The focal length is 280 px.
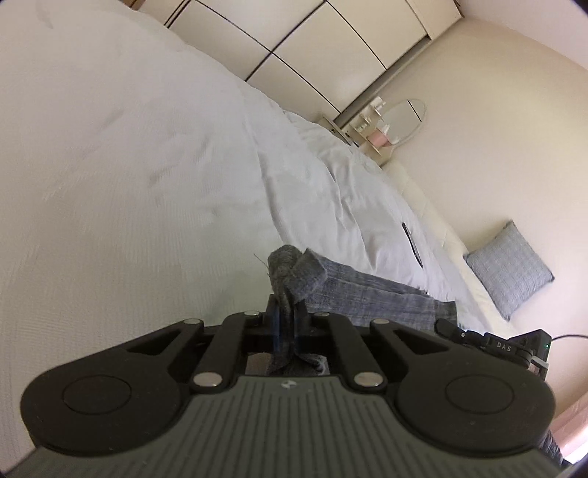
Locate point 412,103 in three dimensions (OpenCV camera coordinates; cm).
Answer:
(105.1, -114.0, 200.1)

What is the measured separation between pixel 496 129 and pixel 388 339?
6.840ft

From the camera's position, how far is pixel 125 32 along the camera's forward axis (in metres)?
0.42

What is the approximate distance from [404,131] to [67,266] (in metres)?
2.30

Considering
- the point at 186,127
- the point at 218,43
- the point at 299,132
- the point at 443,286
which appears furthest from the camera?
the point at 218,43

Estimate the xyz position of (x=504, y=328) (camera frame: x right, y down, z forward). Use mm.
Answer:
(1016, 436, 966)

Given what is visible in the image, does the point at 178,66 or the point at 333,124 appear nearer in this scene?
the point at 178,66

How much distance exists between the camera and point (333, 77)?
2.15 m

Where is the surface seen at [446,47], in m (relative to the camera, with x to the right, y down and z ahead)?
(1.497, -1.804, 1.868)

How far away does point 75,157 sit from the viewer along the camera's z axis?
7.70 inches

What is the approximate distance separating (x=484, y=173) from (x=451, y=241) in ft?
1.88

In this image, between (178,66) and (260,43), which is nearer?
(178,66)

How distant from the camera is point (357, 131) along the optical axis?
228.1cm

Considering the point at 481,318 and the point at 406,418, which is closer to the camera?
the point at 406,418

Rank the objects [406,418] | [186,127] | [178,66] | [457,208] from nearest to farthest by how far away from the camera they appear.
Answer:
[406,418] < [186,127] < [178,66] < [457,208]

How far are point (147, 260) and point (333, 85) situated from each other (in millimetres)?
2489

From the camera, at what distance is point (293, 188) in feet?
1.99

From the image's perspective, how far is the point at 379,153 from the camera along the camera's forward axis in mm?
2022

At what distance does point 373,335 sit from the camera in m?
0.09

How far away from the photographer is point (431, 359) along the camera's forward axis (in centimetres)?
6.5

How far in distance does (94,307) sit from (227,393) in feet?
0.43

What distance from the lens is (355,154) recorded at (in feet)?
4.27

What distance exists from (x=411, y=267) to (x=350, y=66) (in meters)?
2.11
